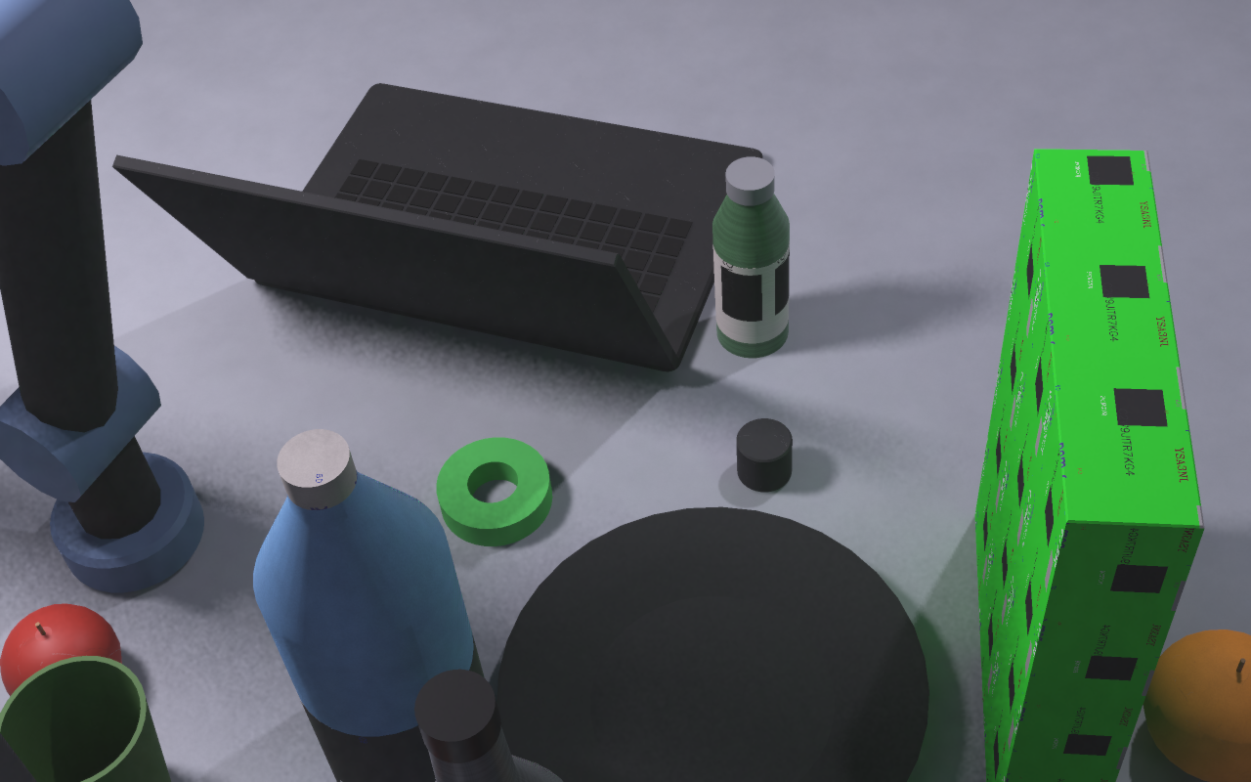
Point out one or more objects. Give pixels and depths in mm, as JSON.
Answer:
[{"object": "plate", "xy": [714, 659], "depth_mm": 949}]

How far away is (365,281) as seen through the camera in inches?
42.69

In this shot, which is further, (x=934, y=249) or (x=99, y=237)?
(x=934, y=249)

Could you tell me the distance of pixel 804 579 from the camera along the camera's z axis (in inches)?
38.15

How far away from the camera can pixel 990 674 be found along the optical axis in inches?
34.99

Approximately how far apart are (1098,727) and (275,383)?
1.970ft

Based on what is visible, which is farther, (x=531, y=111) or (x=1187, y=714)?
(x=531, y=111)

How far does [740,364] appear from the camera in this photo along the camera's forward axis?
1096 millimetres

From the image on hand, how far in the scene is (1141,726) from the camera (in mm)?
907

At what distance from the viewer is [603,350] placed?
1089mm

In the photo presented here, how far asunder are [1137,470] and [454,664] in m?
0.317

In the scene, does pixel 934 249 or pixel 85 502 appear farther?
pixel 934 249

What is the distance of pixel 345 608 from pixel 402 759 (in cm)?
12.0

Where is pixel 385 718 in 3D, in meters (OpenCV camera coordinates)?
(-0.110, 0.150, 0.751)

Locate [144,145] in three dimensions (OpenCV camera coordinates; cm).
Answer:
(-37.7, -19.2, 128.2)

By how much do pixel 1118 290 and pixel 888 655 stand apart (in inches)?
11.65

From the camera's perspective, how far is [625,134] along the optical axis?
123.3 centimetres

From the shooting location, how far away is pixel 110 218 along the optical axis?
1.231m
